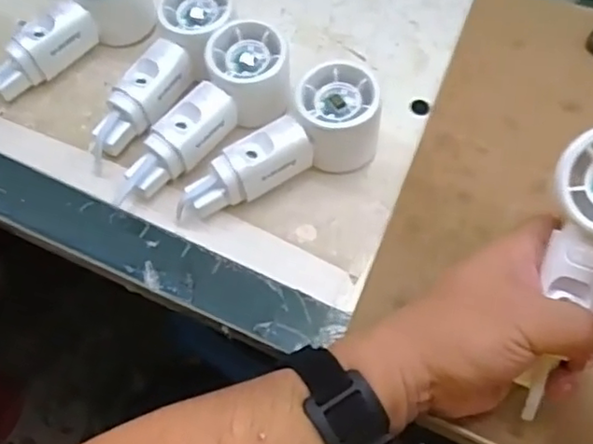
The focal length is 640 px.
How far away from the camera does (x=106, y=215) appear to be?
0.443 metres

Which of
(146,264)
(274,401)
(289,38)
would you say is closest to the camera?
(274,401)

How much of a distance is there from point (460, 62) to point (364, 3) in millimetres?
105

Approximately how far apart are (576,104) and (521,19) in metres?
0.094

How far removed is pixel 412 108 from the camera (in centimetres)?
49.7

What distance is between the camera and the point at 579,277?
33.5 centimetres

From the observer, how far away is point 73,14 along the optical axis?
1.560 ft

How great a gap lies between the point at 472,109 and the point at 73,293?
2.786 ft

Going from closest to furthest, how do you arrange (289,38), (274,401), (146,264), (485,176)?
(274,401), (146,264), (485,176), (289,38)

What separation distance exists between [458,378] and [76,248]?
26.0cm

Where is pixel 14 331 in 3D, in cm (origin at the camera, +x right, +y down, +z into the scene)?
(-55.1, 21.4, 121.7)

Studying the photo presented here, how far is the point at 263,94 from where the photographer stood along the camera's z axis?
453mm

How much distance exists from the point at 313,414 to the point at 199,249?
156mm

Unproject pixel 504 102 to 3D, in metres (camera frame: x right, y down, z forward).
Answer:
(0.158, -0.091, 0.493)

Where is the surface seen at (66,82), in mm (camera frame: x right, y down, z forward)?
(-184, -112, 500)

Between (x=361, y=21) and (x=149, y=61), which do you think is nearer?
(x=149, y=61)

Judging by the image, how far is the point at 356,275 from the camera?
0.423m

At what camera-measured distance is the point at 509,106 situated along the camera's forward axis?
1.614 feet

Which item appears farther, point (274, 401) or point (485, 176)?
point (485, 176)

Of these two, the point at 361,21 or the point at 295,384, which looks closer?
the point at 295,384

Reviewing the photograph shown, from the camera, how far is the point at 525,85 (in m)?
0.501

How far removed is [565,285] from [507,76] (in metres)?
0.222

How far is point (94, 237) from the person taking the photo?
1.420 ft
